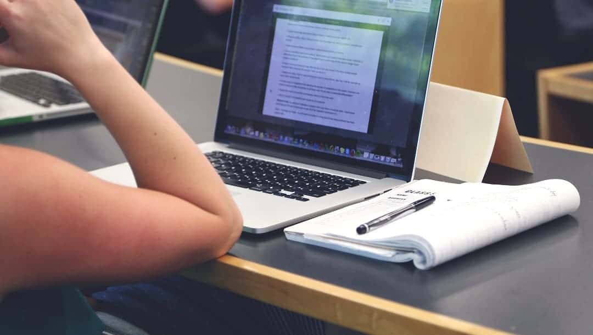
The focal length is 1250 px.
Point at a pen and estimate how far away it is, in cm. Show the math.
Pixel: (394, 215)
Edge pixels: (356, 232), (435, 197)
Apparent size = √((435 - 356)² + (232 - 197)²) = 86 px
Real size ≈ 10.9 cm
Distance from the camera = focal length · real size / apparent size = 1250 · 10.9 / 86 = 158.4 cm
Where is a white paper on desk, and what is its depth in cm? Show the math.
Pixel: (441, 220)
Edge pixels: (287, 236), (578, 201)
Apparent size = √((578 - 287)² + (236 - 201)²) = 293 px
Real size ≈ 36.9 cm
Distance from the camera = focal length · real size / apparent size = 1250 · 36.9 / 293 = 157.4 cm
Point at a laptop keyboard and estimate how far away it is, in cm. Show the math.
Pixel: (277, 177)
Edge pixels: (208, 159), (364, 183)
Apparent size = √((364 - 208)² + (183 - 159)²) = 158 px
Real size ≈ 23.4 cm
Distance from the camera = focal length · real size / apparent size = 1250 · 23.4 / 158 = 185.1 cm
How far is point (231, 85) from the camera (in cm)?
203.8
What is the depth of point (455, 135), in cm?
189.3
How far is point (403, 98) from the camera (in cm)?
185.4
